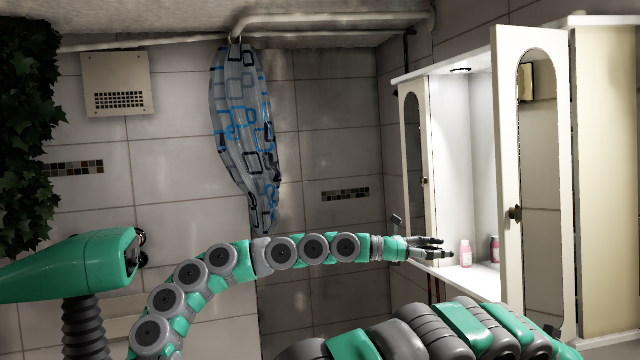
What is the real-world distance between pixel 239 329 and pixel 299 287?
504 millimetres

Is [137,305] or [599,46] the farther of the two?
[137,305]

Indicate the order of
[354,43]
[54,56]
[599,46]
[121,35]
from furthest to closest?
1. [354,43]
2. [121,35]
3. [54,56]
4. [599,46]

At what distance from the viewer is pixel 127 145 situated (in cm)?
180.1

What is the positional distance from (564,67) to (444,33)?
2.541 feet

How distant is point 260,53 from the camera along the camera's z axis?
227.1 centimetres

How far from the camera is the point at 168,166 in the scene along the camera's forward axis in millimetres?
1842

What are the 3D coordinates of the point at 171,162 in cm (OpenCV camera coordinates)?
(-58.4, -6.9, 184.4)

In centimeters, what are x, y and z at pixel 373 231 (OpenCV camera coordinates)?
(28.2, 27.2, 247.7)

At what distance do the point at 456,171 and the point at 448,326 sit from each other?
99.4 centimetres

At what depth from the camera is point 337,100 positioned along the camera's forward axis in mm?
2382

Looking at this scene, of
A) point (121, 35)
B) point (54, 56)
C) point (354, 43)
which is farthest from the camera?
point (354, 43)

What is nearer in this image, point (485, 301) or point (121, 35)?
point (485, 301)

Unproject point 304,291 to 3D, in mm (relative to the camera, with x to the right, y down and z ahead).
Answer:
(-79, 571, 2403)

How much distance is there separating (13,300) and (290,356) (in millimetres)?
410

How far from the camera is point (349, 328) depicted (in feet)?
8.130

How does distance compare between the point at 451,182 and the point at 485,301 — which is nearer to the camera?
the point at 485,301

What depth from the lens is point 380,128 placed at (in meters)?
2.445

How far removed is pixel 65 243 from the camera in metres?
0.676

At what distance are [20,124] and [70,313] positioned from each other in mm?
1037

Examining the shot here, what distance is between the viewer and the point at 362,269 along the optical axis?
2.475 metres

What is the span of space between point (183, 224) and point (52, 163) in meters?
0.523

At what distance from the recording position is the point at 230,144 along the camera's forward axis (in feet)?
5.737
